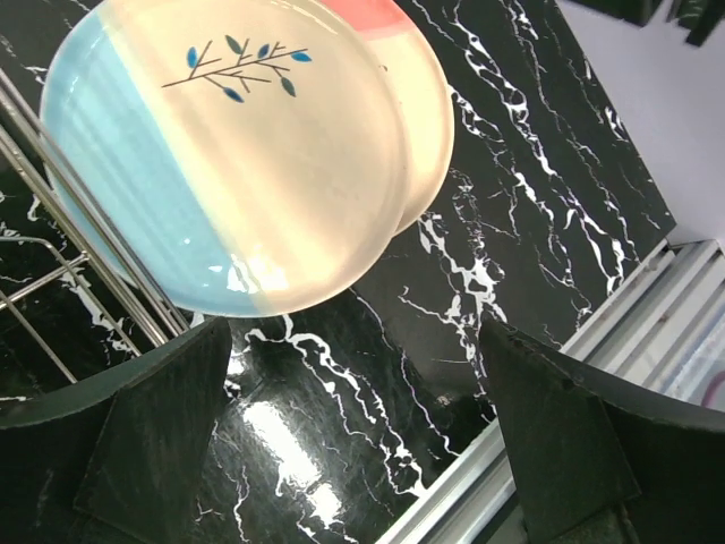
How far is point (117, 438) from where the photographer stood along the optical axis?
7.9 centimetres

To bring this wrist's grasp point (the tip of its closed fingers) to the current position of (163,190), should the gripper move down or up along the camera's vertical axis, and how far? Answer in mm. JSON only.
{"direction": "up", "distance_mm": 67}

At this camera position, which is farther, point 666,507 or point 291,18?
point 291,18

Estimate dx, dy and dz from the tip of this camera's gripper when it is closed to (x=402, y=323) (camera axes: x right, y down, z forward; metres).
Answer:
(0.029, 0.014, 0.166)

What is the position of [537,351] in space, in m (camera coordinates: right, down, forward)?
(0.044, 0.019, 0.111)

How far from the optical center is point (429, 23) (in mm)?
358

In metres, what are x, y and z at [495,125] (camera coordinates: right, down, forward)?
(0.111, -0.127, 0.371)

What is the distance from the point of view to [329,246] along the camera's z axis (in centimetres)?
28.8

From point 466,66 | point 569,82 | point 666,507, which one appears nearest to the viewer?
point 666,507

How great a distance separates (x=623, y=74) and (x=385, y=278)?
330 millimetres

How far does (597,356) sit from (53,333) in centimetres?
40.2

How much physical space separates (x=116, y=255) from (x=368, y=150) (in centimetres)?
17.4

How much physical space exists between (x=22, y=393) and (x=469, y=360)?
0.911 feet

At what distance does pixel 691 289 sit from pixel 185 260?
1.567 feet

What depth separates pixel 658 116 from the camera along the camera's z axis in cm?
42.6

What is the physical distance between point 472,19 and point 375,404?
0.328 metres

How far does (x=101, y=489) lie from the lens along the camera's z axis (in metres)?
0.074

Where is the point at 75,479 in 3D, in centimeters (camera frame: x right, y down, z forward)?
(-4.4, 3.1, 6.7)

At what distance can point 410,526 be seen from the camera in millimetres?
298

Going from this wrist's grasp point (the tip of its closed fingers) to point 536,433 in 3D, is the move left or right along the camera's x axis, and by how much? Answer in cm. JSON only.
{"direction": "right", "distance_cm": 4.3}

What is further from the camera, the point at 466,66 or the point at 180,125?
the point at 466,66

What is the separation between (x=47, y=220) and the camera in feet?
0.783

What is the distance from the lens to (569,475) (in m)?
0.089

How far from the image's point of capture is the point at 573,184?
399mm

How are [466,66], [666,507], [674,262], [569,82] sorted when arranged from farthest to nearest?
[674,262]
[569,82]
[466,66]
[666,507]

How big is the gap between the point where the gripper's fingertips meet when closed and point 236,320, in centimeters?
14.4
